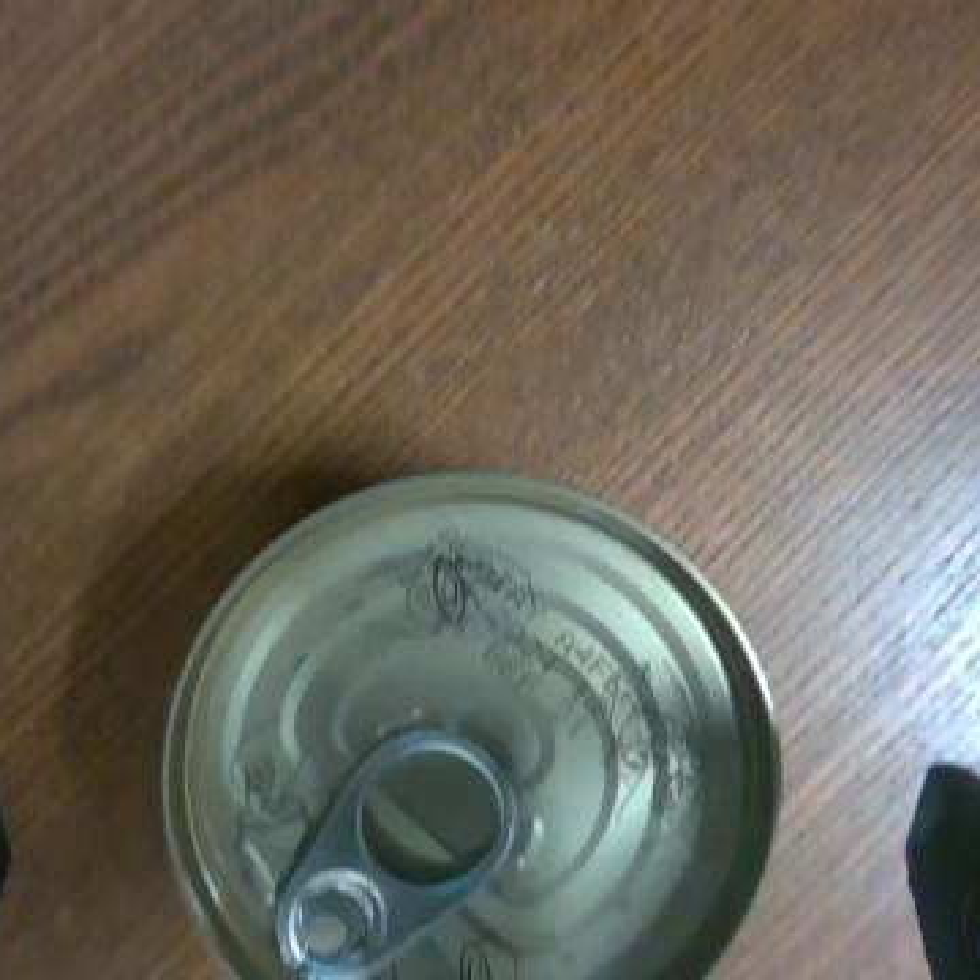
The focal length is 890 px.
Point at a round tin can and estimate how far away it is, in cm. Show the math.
Location: (472, 611)
Opposite edges: (170, 726), (771, 726)
Size in pixels = 771 − 170 = 601 px
True size ≈ 7.4 cm
Distance from the camera = focal length × true size / size in pixels = 890 × 7.4 / 601 = 11.0 cm
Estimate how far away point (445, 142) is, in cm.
14.4
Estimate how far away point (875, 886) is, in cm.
14.1
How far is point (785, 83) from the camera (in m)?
0.144
